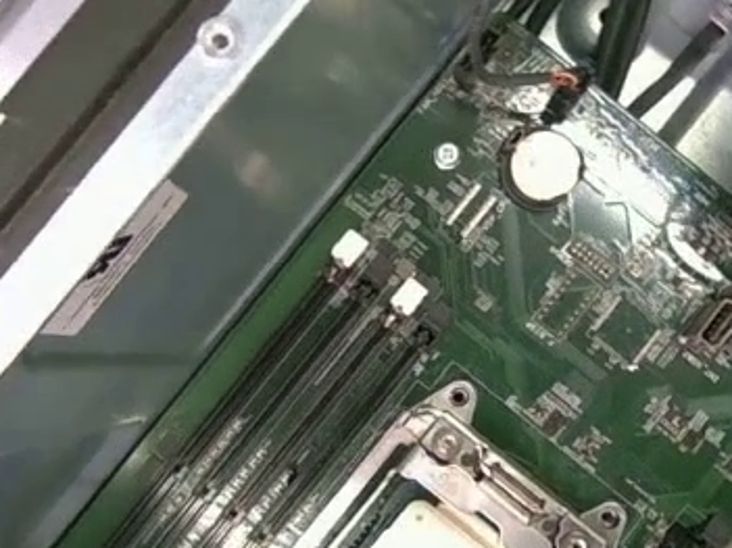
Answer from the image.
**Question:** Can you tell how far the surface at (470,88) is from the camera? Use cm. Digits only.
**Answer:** 24.4

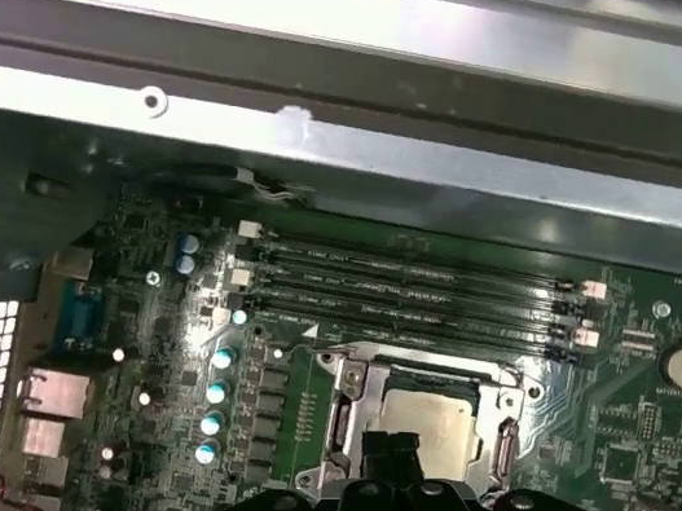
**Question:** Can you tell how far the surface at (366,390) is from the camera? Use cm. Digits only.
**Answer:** 22.1

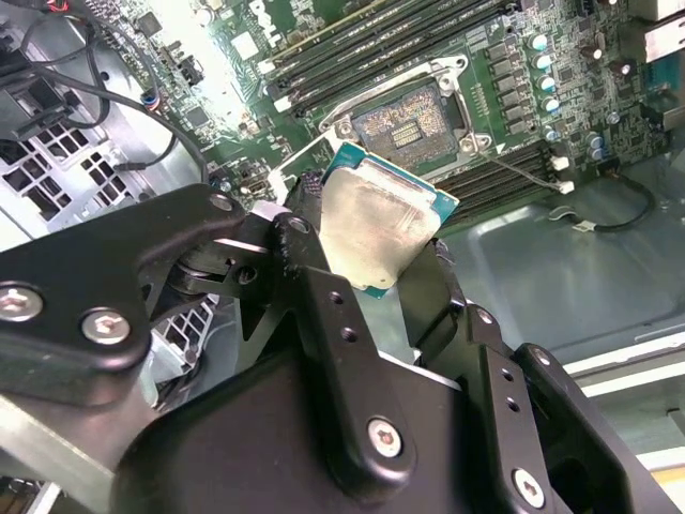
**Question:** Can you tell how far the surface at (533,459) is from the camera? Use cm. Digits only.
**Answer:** 7.0

